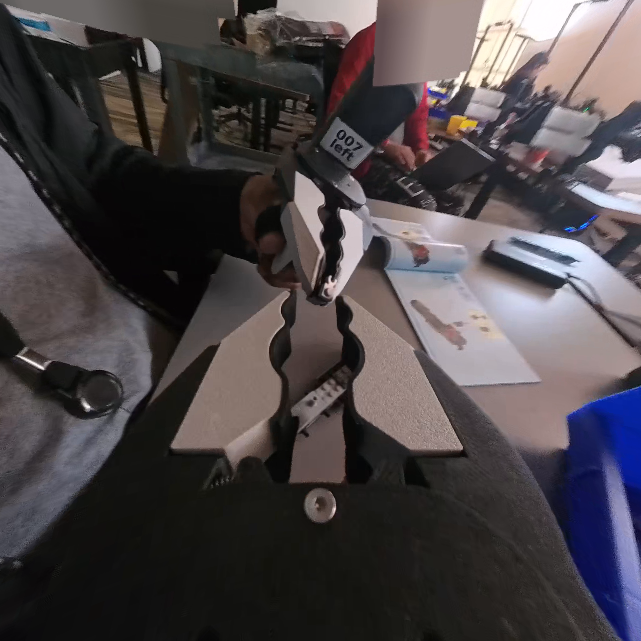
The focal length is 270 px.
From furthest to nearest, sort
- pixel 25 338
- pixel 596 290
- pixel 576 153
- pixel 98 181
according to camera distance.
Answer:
pixel 576 153, pixel 596 290, pixel 98 181, pixel 25 338

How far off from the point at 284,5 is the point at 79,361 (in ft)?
20.153

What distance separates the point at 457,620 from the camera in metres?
0.039

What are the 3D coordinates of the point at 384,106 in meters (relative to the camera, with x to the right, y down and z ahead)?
(0.047, -0.157, 0.197)

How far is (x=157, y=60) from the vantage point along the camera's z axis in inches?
190.15

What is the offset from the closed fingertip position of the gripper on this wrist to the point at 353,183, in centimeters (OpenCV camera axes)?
(3.2, -11.2, 9.5)

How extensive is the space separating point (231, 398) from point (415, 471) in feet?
0.165

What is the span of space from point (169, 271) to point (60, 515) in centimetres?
29.8

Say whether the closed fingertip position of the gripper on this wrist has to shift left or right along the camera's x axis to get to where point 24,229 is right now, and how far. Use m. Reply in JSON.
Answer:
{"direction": "left", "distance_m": 0.199}

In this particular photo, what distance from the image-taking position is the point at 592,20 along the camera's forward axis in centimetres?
310.5

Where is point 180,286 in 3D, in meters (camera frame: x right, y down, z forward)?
(-0.203, -0.049, 0.390)

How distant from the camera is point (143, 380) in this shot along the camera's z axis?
0.215m

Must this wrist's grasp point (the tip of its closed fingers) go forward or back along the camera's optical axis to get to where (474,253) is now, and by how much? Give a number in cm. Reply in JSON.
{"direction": "forward", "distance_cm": 34.7}

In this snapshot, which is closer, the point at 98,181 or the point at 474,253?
the point at 98,181

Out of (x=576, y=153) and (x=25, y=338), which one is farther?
(x=576, y=153)

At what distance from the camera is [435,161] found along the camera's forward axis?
41.90 inches

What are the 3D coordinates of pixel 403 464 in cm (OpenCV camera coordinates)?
(2.0, 3.4, 6.4)

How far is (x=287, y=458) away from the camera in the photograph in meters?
0.199

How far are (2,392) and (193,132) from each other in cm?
286.0

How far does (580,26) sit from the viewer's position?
3238 millimetres

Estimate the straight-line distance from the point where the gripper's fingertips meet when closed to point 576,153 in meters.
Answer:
1.427

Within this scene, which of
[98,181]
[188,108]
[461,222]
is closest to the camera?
[98,181]

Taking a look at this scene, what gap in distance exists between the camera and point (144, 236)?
34.2 cm

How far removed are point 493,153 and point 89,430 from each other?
1.848 metres

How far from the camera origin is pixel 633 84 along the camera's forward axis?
329.9cm

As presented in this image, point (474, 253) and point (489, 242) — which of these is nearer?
point (474, 253)

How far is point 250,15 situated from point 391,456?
80.65 inches
